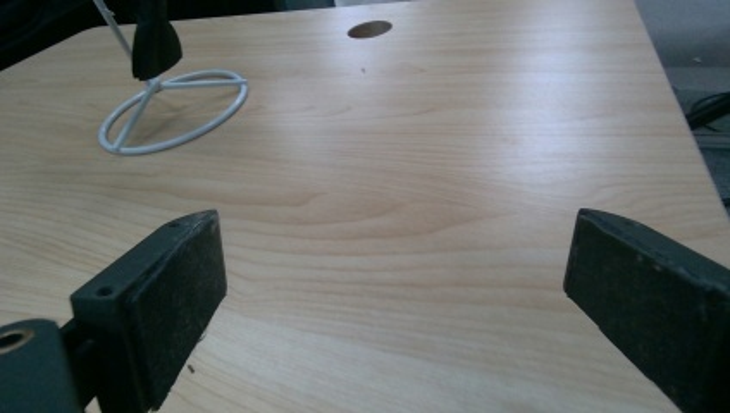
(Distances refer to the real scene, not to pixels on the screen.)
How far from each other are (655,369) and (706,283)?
0.79 inches

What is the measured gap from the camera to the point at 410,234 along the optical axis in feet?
0.63

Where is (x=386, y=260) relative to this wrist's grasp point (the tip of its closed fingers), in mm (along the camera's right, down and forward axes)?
(2, 20, 71)

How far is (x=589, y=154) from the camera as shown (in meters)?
0.21

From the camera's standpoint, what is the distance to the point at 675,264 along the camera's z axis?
0.07m

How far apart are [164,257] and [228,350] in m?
0.11

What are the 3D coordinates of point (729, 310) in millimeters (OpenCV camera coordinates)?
(56, 16, 57)

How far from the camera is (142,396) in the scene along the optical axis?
6.2 cm

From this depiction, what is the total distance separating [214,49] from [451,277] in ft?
1.37

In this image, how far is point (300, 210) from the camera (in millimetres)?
218

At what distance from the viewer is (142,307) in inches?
2.44

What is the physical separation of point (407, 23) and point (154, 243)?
1.295 feet

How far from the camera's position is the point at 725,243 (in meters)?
0.16

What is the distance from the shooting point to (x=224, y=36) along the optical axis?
47.4 centimetres

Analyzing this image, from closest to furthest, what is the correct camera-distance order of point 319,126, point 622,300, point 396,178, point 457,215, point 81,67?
point 622,300, point 457,215, point 396,178, point 319,126, point 81,67

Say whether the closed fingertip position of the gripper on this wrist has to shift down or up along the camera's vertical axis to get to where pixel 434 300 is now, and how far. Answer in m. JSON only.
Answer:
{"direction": "down", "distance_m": 0.035}

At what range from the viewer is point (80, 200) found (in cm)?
26.6

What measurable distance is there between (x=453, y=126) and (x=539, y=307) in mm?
137

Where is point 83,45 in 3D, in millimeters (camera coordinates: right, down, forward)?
(-431, -247, 571)

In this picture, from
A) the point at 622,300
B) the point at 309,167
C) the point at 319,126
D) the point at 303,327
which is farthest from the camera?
the point at 319,126

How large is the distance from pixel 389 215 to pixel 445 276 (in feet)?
0.16

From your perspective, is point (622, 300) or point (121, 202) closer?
point (622, 300)

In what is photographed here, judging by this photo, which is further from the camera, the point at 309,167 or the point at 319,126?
the point at 319,126

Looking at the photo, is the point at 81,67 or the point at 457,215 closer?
the point at 457,215

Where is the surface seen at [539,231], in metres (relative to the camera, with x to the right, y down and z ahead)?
(0.084, 0.012, 0.180)

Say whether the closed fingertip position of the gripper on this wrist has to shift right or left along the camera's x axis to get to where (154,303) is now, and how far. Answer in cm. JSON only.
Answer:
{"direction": "left", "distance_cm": 4.6}

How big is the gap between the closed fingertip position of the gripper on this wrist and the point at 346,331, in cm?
6.9
